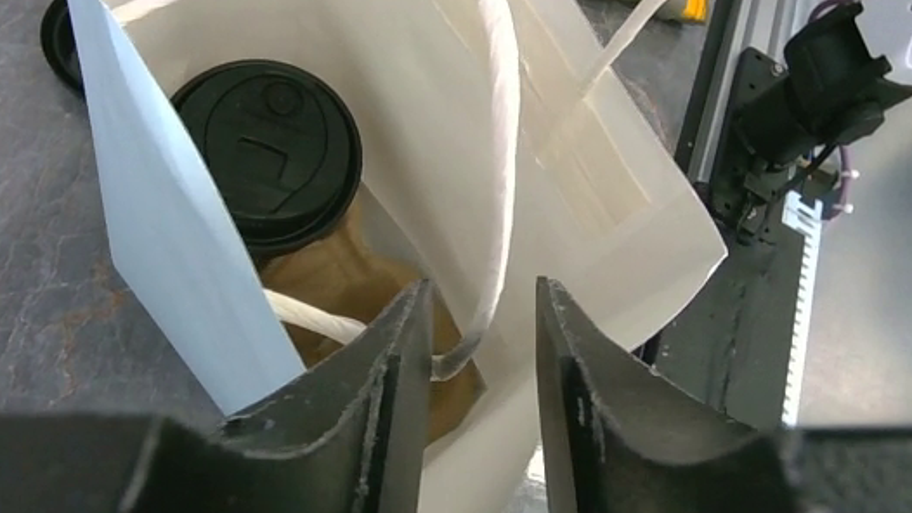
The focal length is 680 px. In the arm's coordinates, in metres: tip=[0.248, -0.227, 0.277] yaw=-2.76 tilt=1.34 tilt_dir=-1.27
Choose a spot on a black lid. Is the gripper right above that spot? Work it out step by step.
Black lid: pixel (274, 132)
Where the gripper would land: (324, 439)
Gap right in the image ≈ -0.050 m
Gap up in the image ≈ 0.109 m
Image right, in the arm's axes = (cos(yaw), sin(yaw)) = (cos(-2.76), sin(-2.76)) = (-0.928, -0.372)
Image up, in the arm's axes = (-sin(yaw), cos(yaw)) = (0.372, -0.928)
Move = gap right × image right + gap up × image up = -0.050 × (-0.928, -0.372) + 0.109 × (0.372, -0.928) = (0.087, -0.083) m
New position = tip + move = (0.248, -0.227) + (0.087, -0.083) = (0.335, -0.310) m
Distance to move = √(0.087² + (-0.083)²) = 0.120 m
Lined up (within 0.02 m)? 0.120 ≥ 0.02, so no
